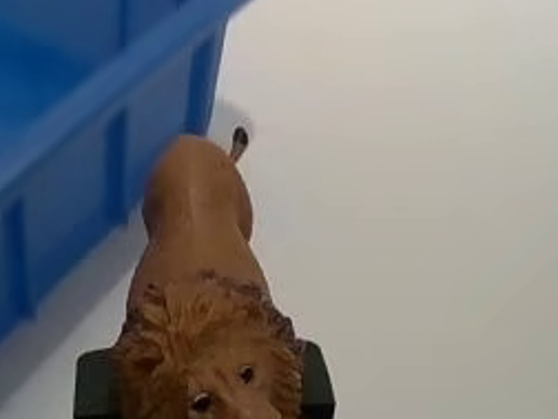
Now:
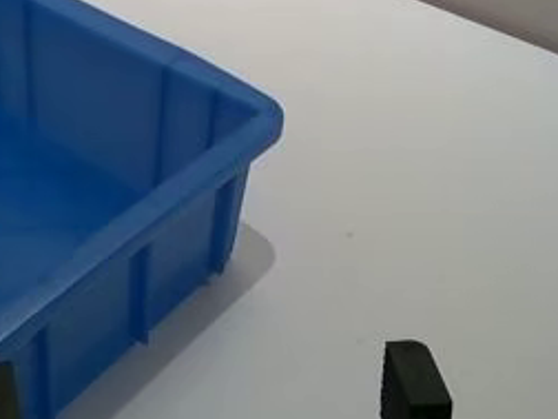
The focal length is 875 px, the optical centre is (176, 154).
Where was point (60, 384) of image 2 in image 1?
[38, 273]
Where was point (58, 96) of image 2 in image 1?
out of view
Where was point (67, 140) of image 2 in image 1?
[20, 22]
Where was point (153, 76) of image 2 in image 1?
out of view
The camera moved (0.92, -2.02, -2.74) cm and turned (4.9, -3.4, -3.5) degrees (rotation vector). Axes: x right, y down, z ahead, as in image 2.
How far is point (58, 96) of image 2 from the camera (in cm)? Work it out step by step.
In image 1: out of view, so can't triangulate
Estimated depth ≈ 37.8 cm
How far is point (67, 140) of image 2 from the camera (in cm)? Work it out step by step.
In image 1: (20, 22)
Lens distortion: small
With the camera's turn undone = (20, 22) rotated by (-4.9, 3.4, 3.5) degrees = (80, 91)
Disparity in y = 91 - 140 = -49 px
Pixels from centre = 91 - 154 = -63 px
Depth = (focal length × move down - pixels from centre × move ahead) / disparity = (875 × (-2.02) - (-63) × (-2.74)) / (-49) = (-1767.5 - 172.62) / (-49) = -1940.12 / (-49) = 39.6 cm
